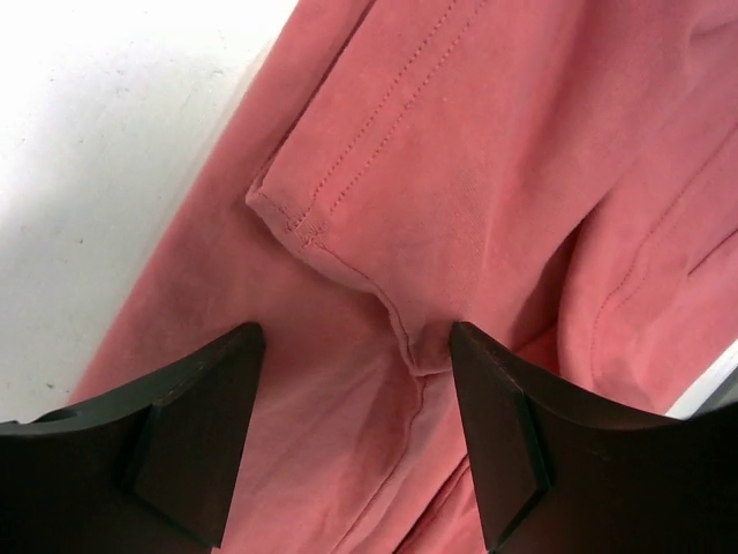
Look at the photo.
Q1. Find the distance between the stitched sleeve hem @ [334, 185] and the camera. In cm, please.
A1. About 12.2 centimeters

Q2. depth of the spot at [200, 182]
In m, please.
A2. About 0.118 meters

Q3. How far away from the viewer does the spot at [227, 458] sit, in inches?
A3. About 4.6 inches

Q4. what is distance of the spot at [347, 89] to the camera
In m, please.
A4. About 0.116 meters

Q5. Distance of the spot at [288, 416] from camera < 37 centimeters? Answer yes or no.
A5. Yes

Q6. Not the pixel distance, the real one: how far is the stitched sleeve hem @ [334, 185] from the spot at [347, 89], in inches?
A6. About 1.0 inches

